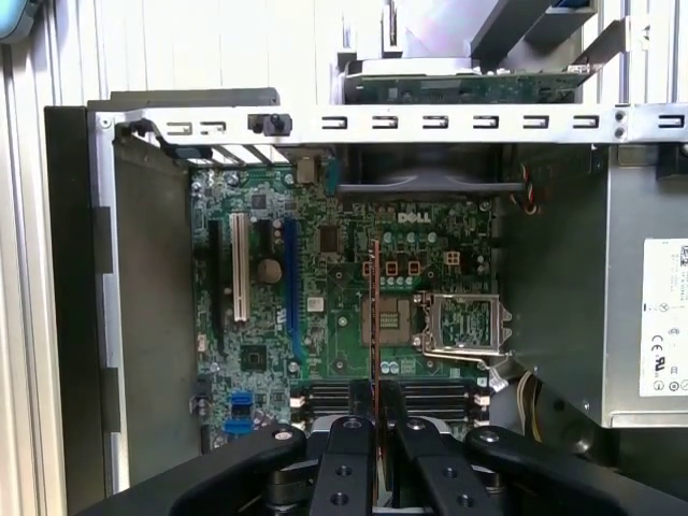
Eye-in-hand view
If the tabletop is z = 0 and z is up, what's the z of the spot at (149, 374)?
8.4 cm.
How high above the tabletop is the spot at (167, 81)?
0.0 cm.
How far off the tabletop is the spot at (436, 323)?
1.7 cm.
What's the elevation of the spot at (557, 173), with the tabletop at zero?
10.3 cm.
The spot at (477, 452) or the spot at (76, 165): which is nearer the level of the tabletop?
The spot at (76, 165).
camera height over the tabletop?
35.6 cm.
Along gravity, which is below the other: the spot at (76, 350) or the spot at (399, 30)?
The spot at (399, 30).
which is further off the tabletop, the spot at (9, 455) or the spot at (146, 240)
The spot at (146, 240).
